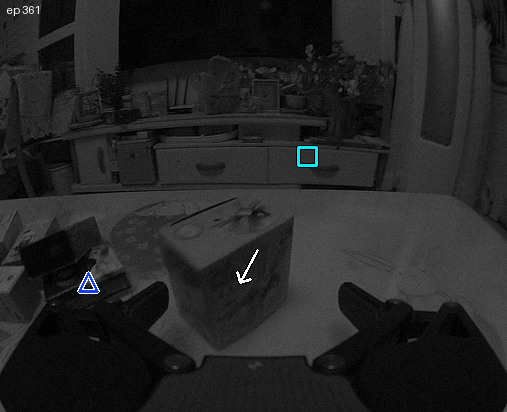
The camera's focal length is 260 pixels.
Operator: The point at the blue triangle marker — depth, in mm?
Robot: 147 millimetres or so.
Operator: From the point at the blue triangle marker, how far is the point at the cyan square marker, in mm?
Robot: It's about 1062 millimetres.
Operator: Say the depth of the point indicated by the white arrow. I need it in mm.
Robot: Approximately 124 millimetres.
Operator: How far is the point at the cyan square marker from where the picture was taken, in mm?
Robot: About 1113 millimetres.
